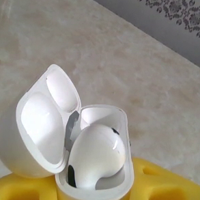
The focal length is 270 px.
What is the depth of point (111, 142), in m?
0.070
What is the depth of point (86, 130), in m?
0.075
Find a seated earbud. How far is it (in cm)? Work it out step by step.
Pixel: (97, 152)
Edges: (71, 149), (122, 167)
Apparent size = sqrt((122 - 71)^2 + (167 - 149)^2) = 54 px
Real size ≈ 1.5 cm
Depth = focal length * real size / apparent size = 270 * 1.5 / 54 = 7.5 cm
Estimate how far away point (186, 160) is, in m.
0.373
